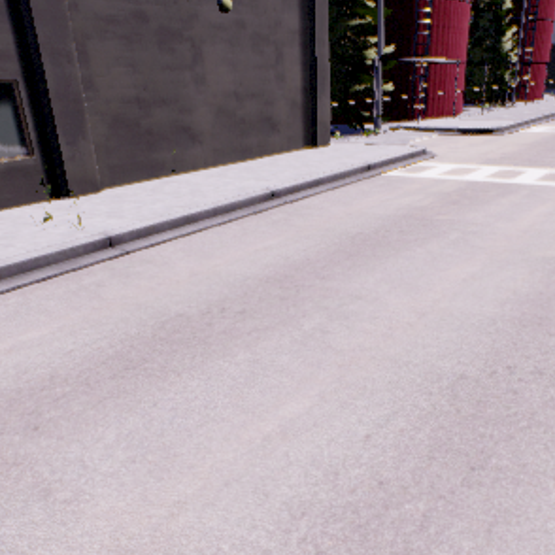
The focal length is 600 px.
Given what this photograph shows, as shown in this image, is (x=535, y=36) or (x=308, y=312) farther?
(x=535, y=36)

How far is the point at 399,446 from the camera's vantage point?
4.72 m

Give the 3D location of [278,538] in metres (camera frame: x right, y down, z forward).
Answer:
(0.00, 1.73, 3.74)

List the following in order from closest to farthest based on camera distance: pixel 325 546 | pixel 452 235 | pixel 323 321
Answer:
pixel 325 546 < pixel 323 321 < pixel 452 235

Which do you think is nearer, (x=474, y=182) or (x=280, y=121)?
(x=474, y=182)

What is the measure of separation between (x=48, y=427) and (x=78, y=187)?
34.7 feet

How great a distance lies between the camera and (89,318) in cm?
801

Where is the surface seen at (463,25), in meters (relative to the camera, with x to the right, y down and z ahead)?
(11.19, -14.34, 38.88)

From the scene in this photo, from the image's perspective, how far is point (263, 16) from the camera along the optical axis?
20.5 metres

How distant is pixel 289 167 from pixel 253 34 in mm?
4259

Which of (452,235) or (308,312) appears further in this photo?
(452,235)

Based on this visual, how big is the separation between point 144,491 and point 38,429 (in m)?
1.50

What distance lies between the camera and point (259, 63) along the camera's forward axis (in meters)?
20.6

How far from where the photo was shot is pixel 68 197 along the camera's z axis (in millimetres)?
14946

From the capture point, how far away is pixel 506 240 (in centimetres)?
1091

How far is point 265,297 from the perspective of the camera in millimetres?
8495

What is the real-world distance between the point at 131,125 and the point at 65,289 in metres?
8.31

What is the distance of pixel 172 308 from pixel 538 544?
5738 mm

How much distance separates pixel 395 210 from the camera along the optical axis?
45.2 ft

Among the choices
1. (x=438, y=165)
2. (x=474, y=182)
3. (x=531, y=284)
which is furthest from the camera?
(x=438, y=165)

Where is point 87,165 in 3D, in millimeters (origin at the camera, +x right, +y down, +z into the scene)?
(-4348, -2402, 15282)

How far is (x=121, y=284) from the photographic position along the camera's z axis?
937 centimetres

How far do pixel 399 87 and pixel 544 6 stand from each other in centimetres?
2607
